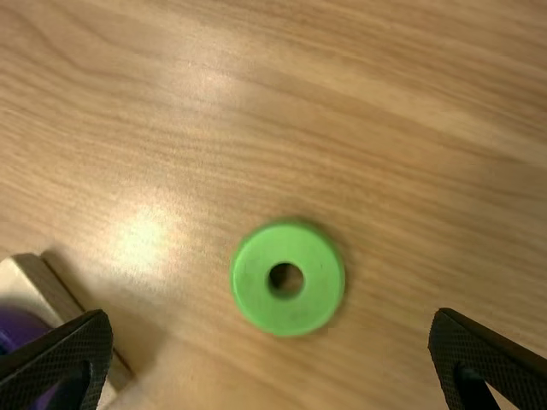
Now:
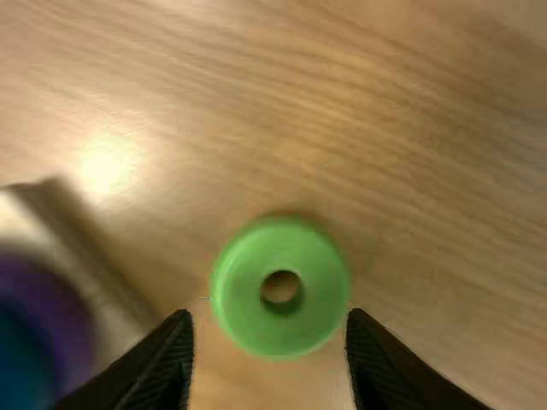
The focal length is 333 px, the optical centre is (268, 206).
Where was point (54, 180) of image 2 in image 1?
[54, 250]
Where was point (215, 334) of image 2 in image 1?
[179, 384]
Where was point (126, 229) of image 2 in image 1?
[106, 288]
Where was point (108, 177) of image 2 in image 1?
[95, 246]
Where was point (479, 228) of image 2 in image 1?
[406, 276]
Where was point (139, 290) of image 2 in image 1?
[115, 343]
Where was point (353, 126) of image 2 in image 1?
[283, 196]
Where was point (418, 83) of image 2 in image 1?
[332, 159]
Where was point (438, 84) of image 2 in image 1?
[348, 159]
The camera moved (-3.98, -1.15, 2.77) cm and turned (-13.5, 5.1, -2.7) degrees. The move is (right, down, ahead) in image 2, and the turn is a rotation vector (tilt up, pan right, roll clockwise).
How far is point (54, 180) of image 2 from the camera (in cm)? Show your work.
Match in image 1: (54, 250)
Lens distortion: small
Corrected for the turn = (54, 250) rotated by (13.5, -5.1, 2.7) degrees = (9, 160)
Disparity in x = 9 − 54 = -45 px
Pixels from centre = 9 − 268 = -259 px
Depth = (focal length × move right − pixels from centre × move ahead) ÷ disparity = (333 × (-3.98) − (-259) × 2.77) ÷ (-45) = (-1325.34 − (-717.43)) ÷ (-45) = -607.91 ÷ (-45) = 13.5 cm
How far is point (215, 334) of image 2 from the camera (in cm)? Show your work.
Match in image 1: (179, 384)
Lens distortion: small
Corrected for the turn = (179, 384) rotated by (13.5, -5.1, 2.7) degrees = (150, 292)
Disparity in x = 150 − 215 = -65 px
Pixels from centre = 150 − 268 = -118 px
Depth = (focal length × move right − pixels from centre × move ahead) ÷ disparity = (333 × (-3.98) − (-118) × 2.77) ÷ (-65) = (-1325.34 − (-326.86)) ÷ (-65) = -998.48 ÷ (-65) = 15.4 cm
